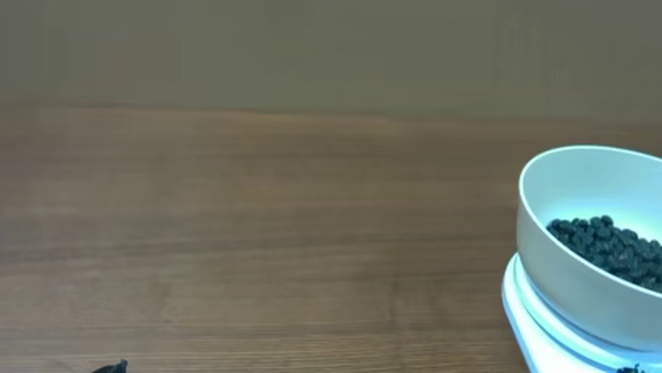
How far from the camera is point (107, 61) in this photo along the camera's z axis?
0.589 m

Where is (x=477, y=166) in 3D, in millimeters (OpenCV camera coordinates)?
(158, -21, 545)

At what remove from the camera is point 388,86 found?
2.005ft

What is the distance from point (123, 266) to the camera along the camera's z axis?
1.320 feet

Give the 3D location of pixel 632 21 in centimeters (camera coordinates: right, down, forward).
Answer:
(34.6, -19.1, 56.8)

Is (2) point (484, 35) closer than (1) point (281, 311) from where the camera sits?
No

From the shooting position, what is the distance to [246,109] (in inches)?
24.55

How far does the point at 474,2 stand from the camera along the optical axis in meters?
0.557

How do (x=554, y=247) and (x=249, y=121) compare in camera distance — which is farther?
(x=249, y=121)

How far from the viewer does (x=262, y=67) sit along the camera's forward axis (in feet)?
1.958

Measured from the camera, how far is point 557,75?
0.605 metres

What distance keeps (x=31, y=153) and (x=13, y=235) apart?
5.00 inches

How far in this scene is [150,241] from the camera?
0.427m

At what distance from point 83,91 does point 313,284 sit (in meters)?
0.380

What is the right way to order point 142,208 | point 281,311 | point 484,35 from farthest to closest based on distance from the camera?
point 484,35, point 142,208, point 281,311

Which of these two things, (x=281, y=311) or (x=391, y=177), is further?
(x=391, y=177)

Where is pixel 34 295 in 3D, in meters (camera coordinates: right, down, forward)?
(-0.204, 0.076, 0.377)

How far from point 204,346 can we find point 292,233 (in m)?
0.129

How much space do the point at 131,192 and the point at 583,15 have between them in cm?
50.8

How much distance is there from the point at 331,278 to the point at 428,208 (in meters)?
0.130

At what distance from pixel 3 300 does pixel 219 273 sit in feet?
0.464

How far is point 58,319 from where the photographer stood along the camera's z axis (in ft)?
1.176

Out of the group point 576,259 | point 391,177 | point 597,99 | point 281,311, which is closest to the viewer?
point 576,259
